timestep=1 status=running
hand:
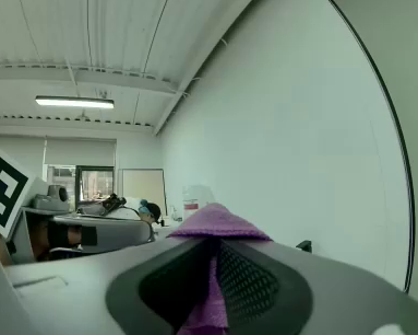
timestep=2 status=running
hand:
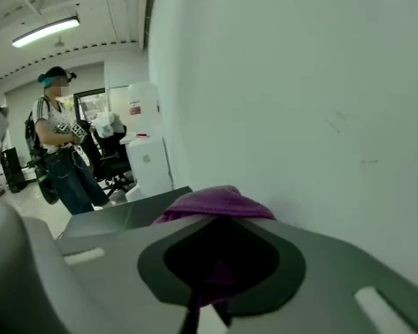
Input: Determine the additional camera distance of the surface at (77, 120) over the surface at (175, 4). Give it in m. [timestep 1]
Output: 2.4 meters
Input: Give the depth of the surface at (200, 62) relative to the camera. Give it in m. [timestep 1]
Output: 1.8 meters
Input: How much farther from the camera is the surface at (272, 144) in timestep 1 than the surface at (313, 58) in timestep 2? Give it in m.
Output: 1.0 meters
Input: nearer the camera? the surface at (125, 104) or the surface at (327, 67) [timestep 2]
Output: the surface at (327, 67)
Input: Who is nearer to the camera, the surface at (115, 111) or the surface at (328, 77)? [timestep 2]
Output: the surface at (328, 77)
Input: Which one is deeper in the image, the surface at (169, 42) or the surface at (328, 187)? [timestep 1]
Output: the surface at (169, 42)
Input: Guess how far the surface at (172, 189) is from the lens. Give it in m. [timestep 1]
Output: 3.4 meters
